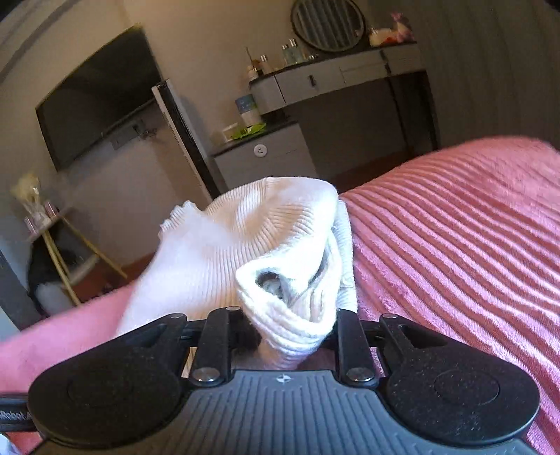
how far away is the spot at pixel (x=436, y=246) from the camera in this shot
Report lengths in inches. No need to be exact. approx. 6 in
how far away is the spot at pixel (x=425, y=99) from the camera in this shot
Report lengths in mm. approx. 1102 mm
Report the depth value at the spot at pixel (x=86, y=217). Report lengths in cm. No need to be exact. approx. 150 cm
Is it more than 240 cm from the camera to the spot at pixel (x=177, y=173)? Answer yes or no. no
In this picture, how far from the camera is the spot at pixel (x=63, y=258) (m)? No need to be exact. approx. 1.43 m
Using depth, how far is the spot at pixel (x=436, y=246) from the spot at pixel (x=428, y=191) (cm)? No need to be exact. approx. 8 cm
